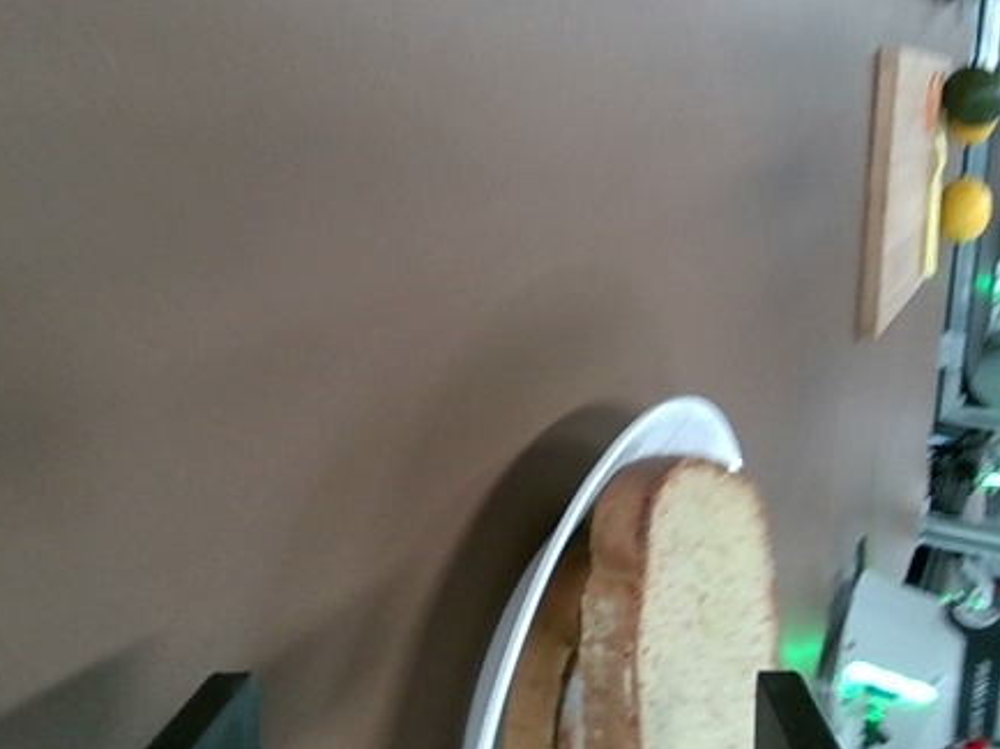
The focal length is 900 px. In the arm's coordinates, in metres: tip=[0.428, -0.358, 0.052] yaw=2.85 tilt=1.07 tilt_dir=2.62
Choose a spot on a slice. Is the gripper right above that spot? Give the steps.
Slice: pixel (685, 694)
Where the gripper would land: (269, 610)
Gap right in the picture ≈ 0.099 m
Gap up in the picture ≈ -0.068 m
Picture right, in the arm's axes = (cos(yaw), sin(yaw)) = (cos(2.85), sin(2.85)) = (-0.958, 0.287)
Picture up, in the arm's axes = (-sin(yaw), cos(yaw)) = (-0.287, -0.958)
Move = gap right * picture right + gap up * picture up = 0.099 * (-0.958, 0.287) + (-0.068) * (-0.287, -0.958) = (-0.075, 0.094) m
Goal = tip + move = (0.428, -0.358) + (-0.075, 0.094) = (0.353, -0.264) m
Length of the move = sqrt((-0.075)^2 + 0.094^2) = 0.120 m
Lined up (within 0.02 m)? 0.120 >= 0.02, so no
